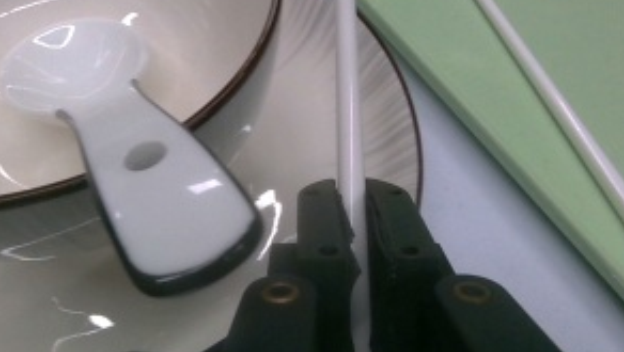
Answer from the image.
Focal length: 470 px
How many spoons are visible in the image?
There is one spoon visible.
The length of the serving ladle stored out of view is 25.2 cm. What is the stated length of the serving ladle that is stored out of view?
The stated length of the serving ladle is 25.2 cm.
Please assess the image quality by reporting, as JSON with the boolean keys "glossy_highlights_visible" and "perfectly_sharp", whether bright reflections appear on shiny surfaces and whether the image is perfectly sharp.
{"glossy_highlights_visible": true, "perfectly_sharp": false}
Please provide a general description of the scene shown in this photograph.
A dark gripper holds a thin white rod above a pale plate with a dark rim. A white spoon rests in a matching bowl on the left, and a second white rod lies on a light green object on the right.
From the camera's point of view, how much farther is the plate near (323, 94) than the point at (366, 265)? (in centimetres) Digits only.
7.8
